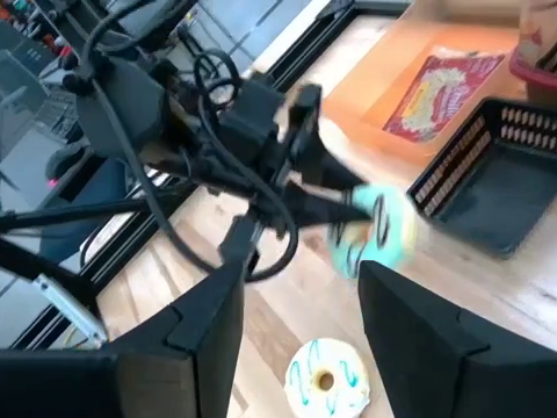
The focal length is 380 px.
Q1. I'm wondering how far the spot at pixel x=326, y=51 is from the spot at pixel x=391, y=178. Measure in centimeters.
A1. About 35.7 centimeters apart.

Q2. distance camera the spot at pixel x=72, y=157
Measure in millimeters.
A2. 917 millimeters.

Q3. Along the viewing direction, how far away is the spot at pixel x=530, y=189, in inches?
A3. Depth: 15.2 inches.

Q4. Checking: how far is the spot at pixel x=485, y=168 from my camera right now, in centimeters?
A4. Around 42.2 centimeters.

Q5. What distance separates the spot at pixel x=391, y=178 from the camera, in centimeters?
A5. Estimated at 48.2 centimeters.

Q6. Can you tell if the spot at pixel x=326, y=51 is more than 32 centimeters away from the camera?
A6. yes

